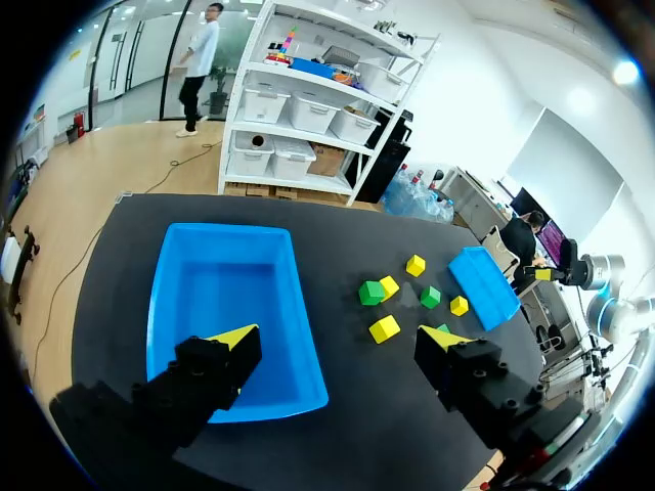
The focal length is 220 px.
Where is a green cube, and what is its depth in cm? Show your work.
Position in the image: (372, 292)
Opposite edges: (358, 293), (384, 293)
Size in pixels = 384 - 358 = 26 px
Actual size ≈ 4.2 cm
Distance = focal length * actual size / size in pixels = 220 * 4.2 / 26 = 35.5 cm
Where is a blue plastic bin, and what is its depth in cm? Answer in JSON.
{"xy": [474, 268], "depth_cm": 46.4}
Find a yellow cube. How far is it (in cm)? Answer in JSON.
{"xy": [385, 327], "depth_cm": 30.2}
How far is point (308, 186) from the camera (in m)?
1.638
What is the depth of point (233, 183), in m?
1.441
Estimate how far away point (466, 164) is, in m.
2.377
